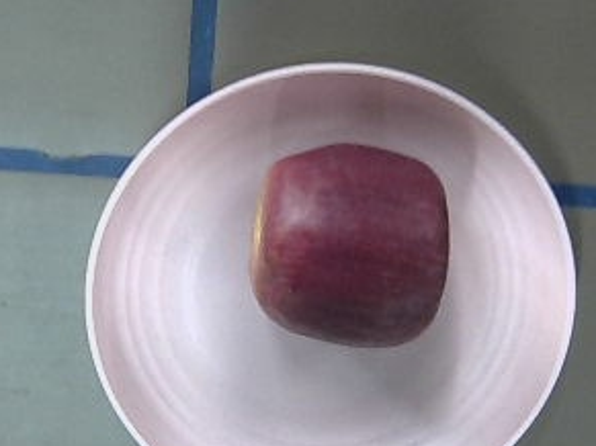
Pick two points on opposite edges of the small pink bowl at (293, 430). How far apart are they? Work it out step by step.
Real size ~ 19.6 cm
Opposite edges: (87, 294), (574, 294)
Apparent size = 574 - 87 = 487 px
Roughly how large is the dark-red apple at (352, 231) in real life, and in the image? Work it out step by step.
Real size ~ 7.1 cm
Opposite edges: (337, 343), (365, 146)
Apparent size = sqrt((365 - 337)**2 + (343 - 146)**2) = 199 px
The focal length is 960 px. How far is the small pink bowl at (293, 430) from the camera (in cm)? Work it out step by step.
Distance = focal length * real size / apparent size = 960 * 19.6 / 487 = 38.6 cm
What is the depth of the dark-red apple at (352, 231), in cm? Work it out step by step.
Distance = focal length * real size / apparent size = 960 * 7.1 / 199 = 34.3 cm
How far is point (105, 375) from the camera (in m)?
0.389
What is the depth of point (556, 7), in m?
0.382
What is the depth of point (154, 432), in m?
0.406
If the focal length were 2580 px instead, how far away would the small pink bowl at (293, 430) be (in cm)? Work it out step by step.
Distance = focal length * real size / apparent size = 2580 * 19.6 / 487 = 103.8 cm
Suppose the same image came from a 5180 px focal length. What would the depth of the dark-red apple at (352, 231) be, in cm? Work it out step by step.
Distance = focal length * real size / apparent size = 5180 * 7.1 / 199 = 184.8 cm
